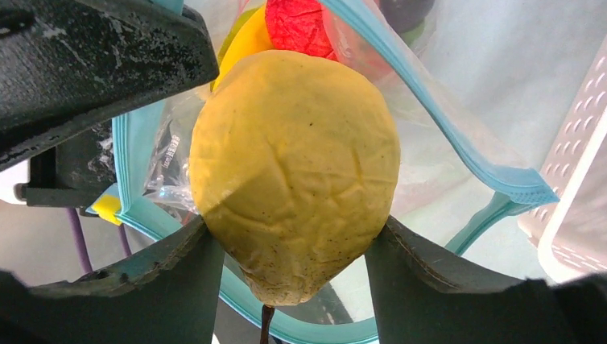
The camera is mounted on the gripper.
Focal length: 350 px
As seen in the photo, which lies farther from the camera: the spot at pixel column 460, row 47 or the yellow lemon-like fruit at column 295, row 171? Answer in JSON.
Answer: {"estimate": "spot at pixel column 460, row 47"}
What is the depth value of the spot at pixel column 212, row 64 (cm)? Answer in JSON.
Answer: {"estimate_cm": 7.9}
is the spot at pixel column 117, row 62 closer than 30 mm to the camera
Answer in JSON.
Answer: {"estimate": false}
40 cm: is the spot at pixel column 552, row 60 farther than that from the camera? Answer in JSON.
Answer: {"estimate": false}
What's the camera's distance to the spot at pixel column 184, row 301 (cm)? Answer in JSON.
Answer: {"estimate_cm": 8.7}
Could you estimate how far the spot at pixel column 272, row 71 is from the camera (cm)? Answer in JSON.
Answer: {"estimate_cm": 9.7}
